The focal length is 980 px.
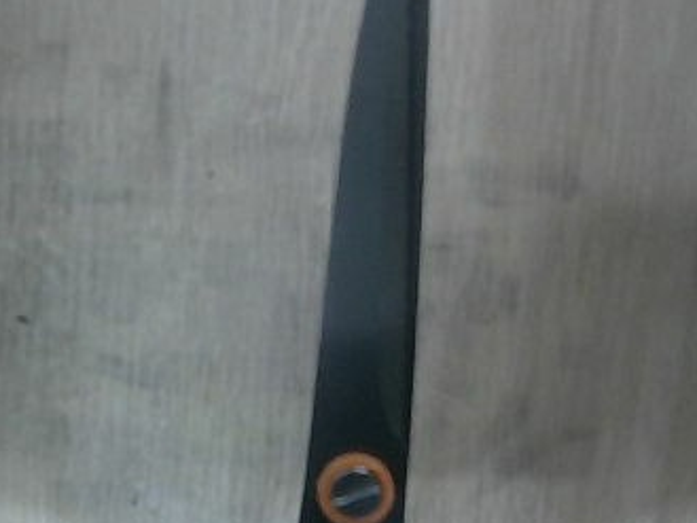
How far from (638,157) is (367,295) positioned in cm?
5.7

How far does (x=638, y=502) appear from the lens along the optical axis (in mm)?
169

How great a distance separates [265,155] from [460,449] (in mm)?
59

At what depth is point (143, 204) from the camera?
0.162 meters

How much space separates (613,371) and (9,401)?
4.01 inches

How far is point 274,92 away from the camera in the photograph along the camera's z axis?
0.163 m

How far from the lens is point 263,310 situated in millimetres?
164

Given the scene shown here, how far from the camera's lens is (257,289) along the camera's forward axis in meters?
0.164

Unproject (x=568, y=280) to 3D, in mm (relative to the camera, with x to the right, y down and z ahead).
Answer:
(36, 3, 165)

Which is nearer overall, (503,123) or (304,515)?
(304,515)

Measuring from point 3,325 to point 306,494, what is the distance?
0.063 metres

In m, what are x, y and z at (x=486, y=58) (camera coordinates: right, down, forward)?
(0.022, -0.033, 0.163)

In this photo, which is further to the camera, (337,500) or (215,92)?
(215,92)

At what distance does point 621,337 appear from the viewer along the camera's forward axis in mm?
167

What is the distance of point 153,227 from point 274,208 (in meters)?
0.020

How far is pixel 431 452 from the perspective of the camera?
164 millimetres

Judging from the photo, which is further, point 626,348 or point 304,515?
point 626,348

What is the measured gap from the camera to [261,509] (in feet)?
0.546

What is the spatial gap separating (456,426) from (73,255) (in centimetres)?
7.0

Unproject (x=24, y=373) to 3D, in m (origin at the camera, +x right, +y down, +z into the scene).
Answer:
(-0.055, 0.019, 0.161)

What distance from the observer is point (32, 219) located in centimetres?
16.0
